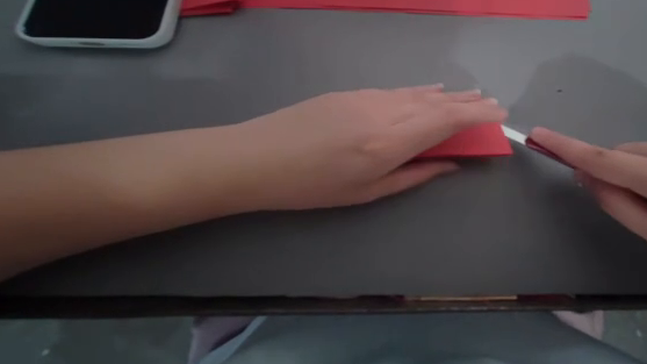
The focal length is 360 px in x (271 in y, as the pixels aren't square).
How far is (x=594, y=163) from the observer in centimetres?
15.0

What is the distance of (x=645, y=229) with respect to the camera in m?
0.141

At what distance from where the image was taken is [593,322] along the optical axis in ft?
1.438

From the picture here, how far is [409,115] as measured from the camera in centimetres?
16.1

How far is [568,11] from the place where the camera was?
0.635ft

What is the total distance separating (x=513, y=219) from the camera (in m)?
0.200

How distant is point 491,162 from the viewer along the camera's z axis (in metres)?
0.198

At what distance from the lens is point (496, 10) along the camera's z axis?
201mm

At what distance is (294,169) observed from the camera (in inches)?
6.38

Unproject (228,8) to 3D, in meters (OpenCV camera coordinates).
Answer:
(-0.062, -0.141, 0.225)
